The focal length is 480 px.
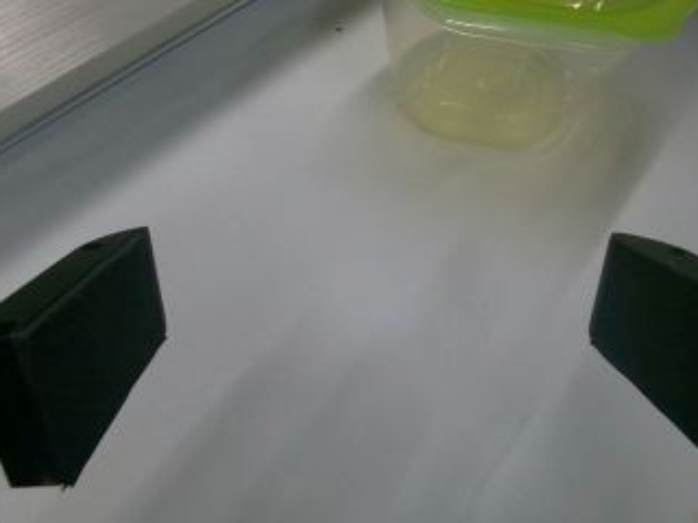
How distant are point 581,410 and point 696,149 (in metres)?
0.121

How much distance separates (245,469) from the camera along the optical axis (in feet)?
0.395

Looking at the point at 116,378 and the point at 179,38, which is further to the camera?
the point at 179,38

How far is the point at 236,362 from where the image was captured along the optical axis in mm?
135

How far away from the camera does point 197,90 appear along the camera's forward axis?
0.190 metres

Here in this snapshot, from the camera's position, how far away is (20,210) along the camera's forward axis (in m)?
0.159

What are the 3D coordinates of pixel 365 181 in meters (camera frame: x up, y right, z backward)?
(0.028, 0.006, -0.169)

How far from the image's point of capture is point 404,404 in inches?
5.11

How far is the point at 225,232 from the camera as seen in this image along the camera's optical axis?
15.7cm

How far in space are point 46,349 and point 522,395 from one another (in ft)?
0.377

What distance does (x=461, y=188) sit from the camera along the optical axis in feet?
0.553

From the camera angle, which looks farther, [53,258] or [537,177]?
[537,177]

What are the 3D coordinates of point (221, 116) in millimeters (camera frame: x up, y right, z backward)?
(56, -50, -183)

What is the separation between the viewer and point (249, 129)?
18.0cm

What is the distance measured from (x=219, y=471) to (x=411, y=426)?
0.051m

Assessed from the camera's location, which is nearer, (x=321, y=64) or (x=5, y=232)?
(x=5, y=232)

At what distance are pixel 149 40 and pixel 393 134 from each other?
10.5cm
